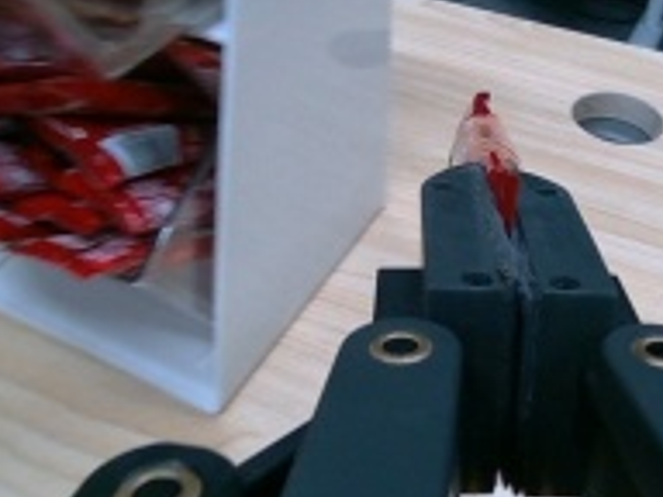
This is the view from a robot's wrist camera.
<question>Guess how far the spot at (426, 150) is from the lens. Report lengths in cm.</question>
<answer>Approximately 37.2cm.</answer>
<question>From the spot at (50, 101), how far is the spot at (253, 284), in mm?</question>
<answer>About 88mm apart.</answer>
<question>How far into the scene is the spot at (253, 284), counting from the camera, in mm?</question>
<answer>About 256mm.</answer>
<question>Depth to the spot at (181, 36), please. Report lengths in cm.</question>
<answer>The spot at (181, 36) sits about 20.5cm away.</answer>
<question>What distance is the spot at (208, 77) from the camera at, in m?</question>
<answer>Estimated at 0.209m.</answer>
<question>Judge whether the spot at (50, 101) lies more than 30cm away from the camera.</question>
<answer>no</answer>
